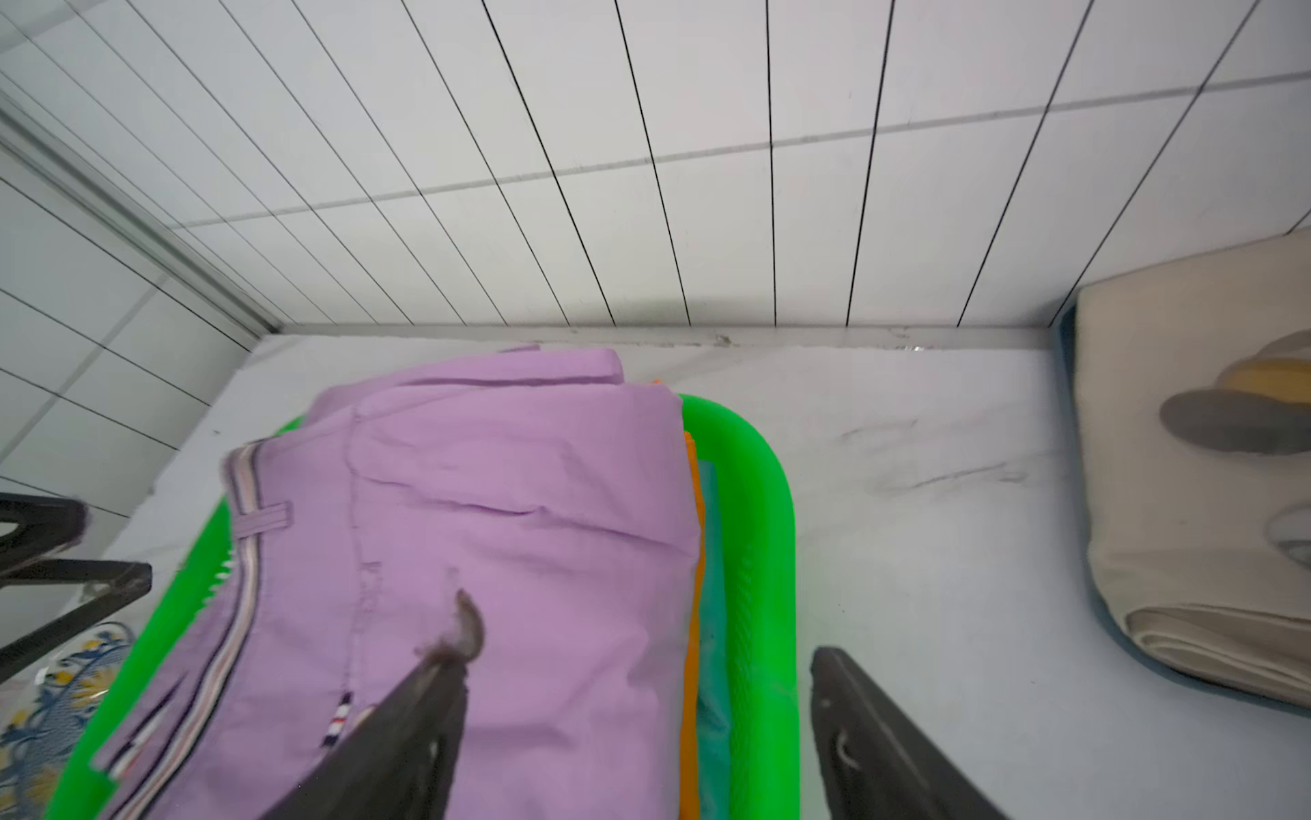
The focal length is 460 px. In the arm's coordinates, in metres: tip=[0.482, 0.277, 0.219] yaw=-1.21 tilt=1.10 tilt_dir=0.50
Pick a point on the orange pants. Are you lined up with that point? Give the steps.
Orange pants: pixel (691, 639)
Where the gripper would land if it went straight down: (728, 722)
Error right in the image ≈ -0.009 m
Error up in the image ≈ 0.026 m
Image right, in the arm's axes = (cos(yaw), sin(yaw)) = (cos(-1.21), sin(-1.21)) = (0.353, -0.936)
Image up, in the arm's axes = (-sin(yaw), cos(yaw)) = (0.936, 0.353)
Move = error right · image right + error up · image up = -0.009 · (0.353, -0.936) + 0.026 · (0.936, 0.353) = (0.021, 0.018) m
New position = tip + move = (0.482, 0.277) + (0.021, 0.018) = (0.503, 0.295) m
Length of the move = √(0.021² + 0.018²) = 0.028 m
Lined up (within 0.02 m)? 0.028 ≥ 0.02, so no
